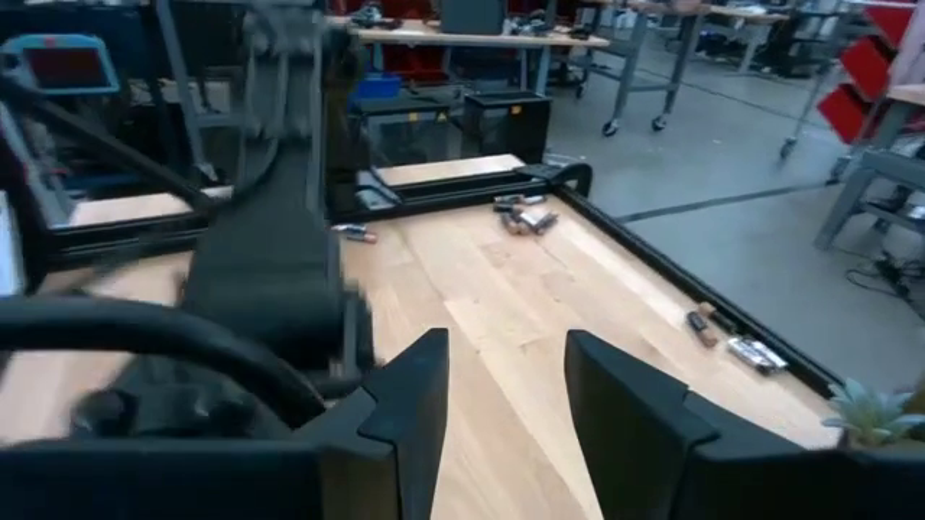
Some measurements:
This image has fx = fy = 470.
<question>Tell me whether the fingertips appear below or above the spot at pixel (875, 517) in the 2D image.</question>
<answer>Above</answer>
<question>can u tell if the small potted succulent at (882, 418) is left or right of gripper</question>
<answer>Right</answer>
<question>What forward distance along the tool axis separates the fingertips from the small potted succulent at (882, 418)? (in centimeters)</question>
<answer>18.4 centimeters</answer>
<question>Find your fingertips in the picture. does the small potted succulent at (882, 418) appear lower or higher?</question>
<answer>Lower</answer>
